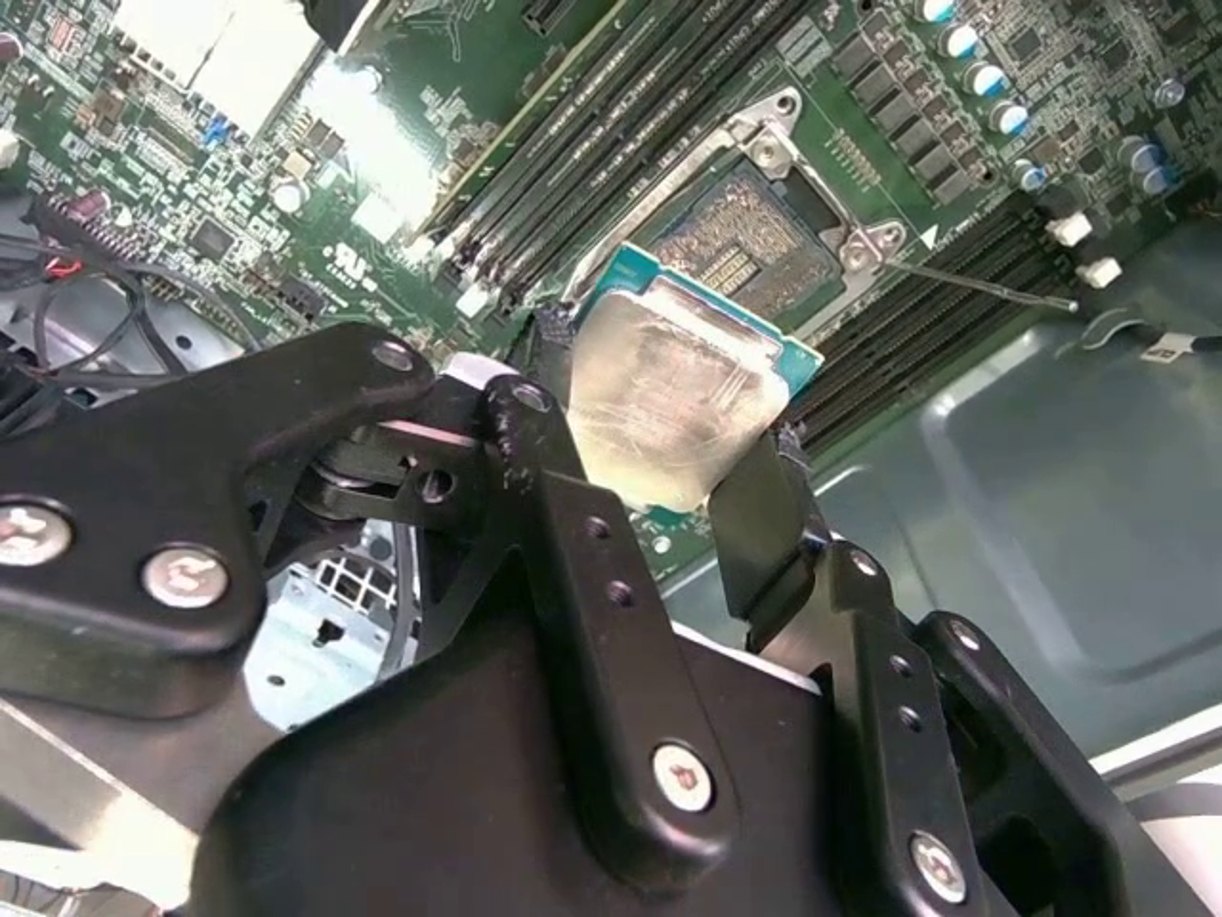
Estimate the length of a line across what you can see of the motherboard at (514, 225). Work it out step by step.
Actual size ≈ 35.7 cm
Endpoints: (83, 225), (1173, 225)
Size in the image = 1173 - 83 = 1090 px
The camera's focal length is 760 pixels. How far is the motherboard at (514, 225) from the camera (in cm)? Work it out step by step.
Distance from the camera = focal length * actual size / size in the image = 760 * 35.7 / 1090 = 24.9 cm
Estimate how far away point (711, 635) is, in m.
0.299
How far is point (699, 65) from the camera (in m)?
0.218
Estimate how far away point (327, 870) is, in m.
0.050
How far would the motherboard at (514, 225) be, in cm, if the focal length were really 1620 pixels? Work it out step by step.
Distance from the camera = focal length * actual size / size in the image = 1620 * 35.7 / 1090 = 53.1 cm
